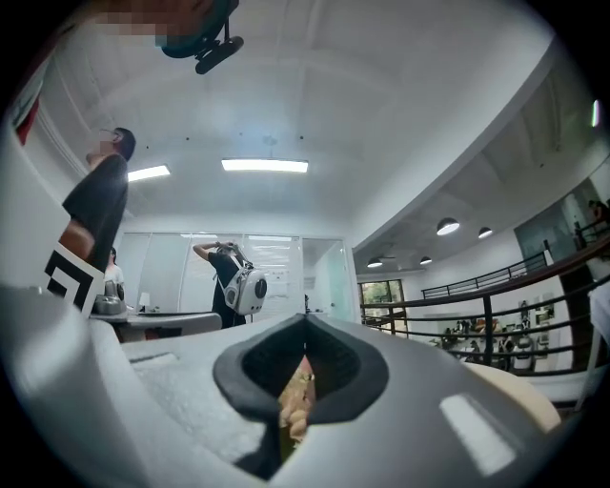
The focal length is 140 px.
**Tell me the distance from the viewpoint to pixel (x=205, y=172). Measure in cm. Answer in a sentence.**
The camera sees pixel (x=205, y=172) at a depth of 255.8 cm.

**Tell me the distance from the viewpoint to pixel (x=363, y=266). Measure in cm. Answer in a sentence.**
The camera sees pixel (x=363, y=266) at a depth of 589.0 cm.

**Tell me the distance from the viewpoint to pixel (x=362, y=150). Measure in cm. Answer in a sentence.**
The camera sees pixel (x=362, y=150) at a depth of 246.2 cm.

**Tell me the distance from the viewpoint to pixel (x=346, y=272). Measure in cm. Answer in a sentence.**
The camera sees pixel (x=346, y=272) at a depth of 283.7 cm.

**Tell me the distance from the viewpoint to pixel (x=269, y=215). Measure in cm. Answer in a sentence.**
The camera sees pixel (x=269, y=215) at a depth of 300.1 cm.

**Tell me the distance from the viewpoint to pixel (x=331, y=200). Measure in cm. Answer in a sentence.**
The camera sees pixel (x=331, y=200) at a depth of 342.8 cm.

